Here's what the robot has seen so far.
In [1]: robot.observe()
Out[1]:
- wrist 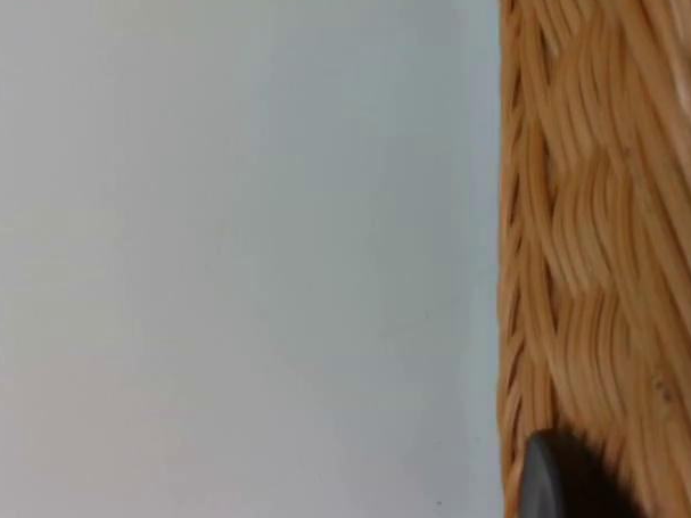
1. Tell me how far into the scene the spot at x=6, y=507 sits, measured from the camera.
0.228 m
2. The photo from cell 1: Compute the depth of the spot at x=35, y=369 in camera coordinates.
0.240 m
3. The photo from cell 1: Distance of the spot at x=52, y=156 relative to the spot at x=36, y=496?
0.119 m
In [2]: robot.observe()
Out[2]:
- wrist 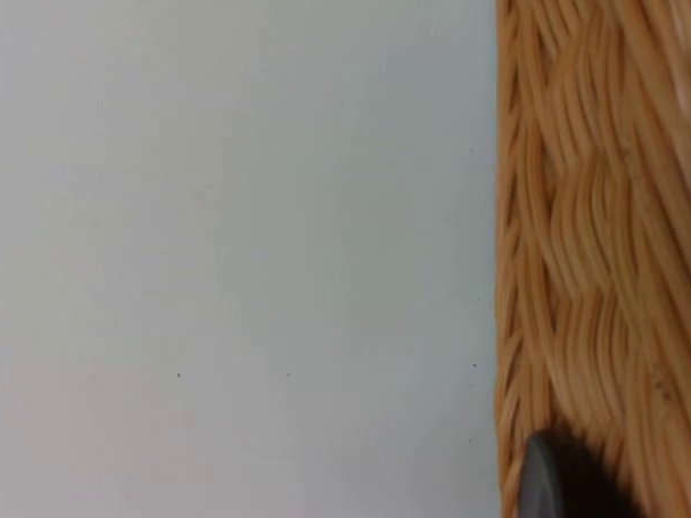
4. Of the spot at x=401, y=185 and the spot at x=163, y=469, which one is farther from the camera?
The spot at x=401, y=185
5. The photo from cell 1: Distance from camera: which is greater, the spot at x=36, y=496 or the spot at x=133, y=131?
The spot at x=133, y=131
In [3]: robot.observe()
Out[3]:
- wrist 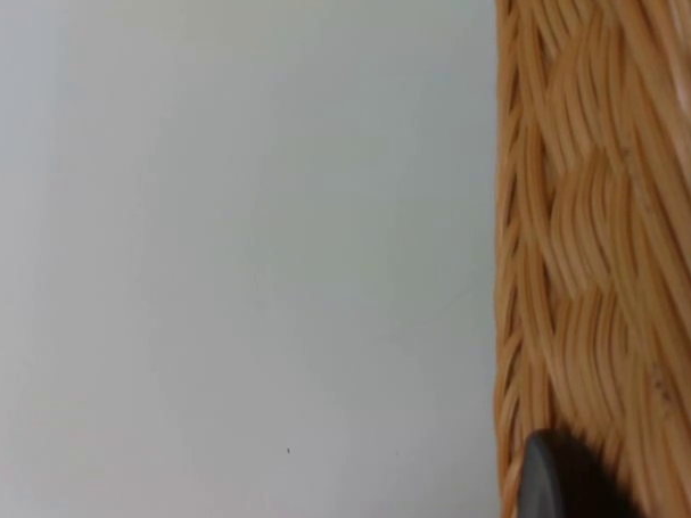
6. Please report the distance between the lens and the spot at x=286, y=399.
0.211 m
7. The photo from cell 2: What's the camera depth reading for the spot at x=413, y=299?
0.248 m
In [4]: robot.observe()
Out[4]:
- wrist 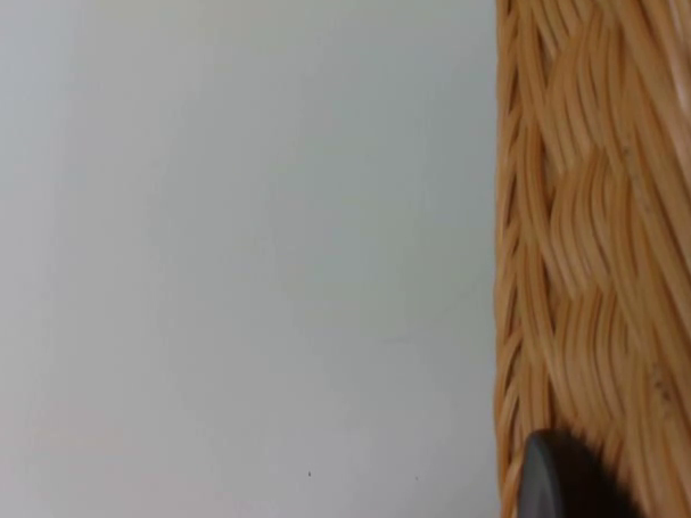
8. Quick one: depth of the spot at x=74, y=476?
0.189 m
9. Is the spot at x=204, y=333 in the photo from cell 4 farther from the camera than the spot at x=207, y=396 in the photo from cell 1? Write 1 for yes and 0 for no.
0
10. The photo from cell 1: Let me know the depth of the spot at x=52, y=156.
0.257 m
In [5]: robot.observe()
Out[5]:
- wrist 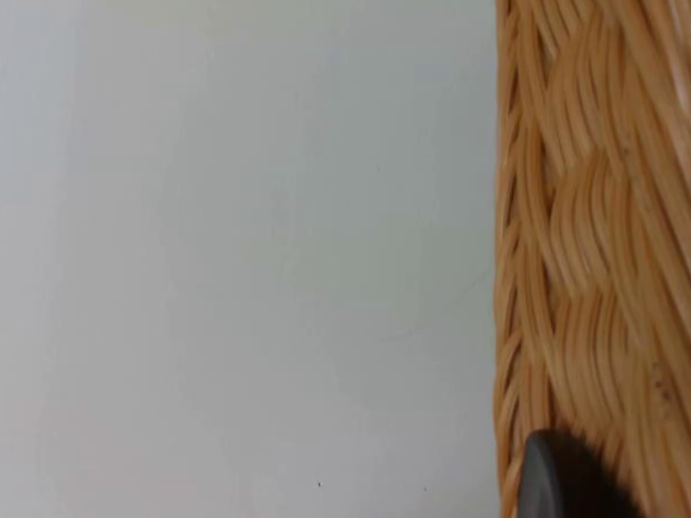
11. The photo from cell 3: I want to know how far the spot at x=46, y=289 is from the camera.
0.190 m
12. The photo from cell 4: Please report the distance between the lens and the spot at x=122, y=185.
0.204 m
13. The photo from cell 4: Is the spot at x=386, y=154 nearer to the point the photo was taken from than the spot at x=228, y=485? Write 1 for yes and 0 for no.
0
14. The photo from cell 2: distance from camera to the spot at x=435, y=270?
0.251 m
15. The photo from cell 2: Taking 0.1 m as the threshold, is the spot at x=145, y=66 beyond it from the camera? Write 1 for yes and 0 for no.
1
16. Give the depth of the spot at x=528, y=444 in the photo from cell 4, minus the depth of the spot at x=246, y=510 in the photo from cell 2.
-0.109 m
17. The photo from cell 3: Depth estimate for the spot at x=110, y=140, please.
0.200 m
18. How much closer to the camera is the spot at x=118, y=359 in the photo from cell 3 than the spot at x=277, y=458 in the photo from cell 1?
0.071 m
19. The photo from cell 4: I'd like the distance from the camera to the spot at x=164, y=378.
0.201 m
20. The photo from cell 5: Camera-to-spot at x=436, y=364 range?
0.232 m
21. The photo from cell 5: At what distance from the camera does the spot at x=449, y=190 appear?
0.243 m
